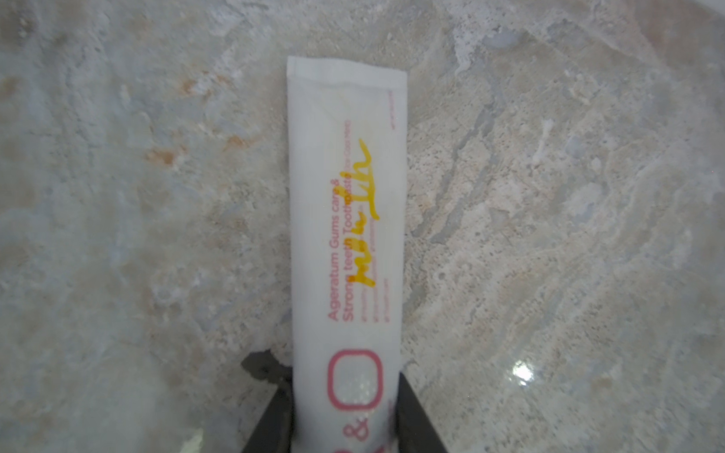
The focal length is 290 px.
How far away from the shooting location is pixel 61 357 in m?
0.09

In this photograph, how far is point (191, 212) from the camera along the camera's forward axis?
10.0 centimetres

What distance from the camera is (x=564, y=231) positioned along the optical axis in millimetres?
133

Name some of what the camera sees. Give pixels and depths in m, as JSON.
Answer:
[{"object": "white plastic toothpaste tube", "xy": [345, 224], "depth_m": 0.087}]

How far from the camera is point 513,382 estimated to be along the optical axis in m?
0.12

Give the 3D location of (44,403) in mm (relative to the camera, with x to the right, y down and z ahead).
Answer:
(-95, 50, 83)

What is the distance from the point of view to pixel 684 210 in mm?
151

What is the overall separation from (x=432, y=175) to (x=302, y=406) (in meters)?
0.09

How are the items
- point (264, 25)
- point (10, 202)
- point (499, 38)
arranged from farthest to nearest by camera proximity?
point (499, 38), point (264, 25), point (10, 202)

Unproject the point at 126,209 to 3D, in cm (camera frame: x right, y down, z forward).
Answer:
(-8.1, -0.5, 9.5)

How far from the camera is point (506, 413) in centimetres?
11.5

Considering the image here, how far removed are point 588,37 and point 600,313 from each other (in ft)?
0.43

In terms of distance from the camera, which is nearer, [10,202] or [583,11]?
[10,202]

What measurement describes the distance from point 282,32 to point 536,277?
0.14 m

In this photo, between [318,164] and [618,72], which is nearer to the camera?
[318,164]

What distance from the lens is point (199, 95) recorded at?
106 millimetres

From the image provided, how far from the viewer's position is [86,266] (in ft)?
0.30
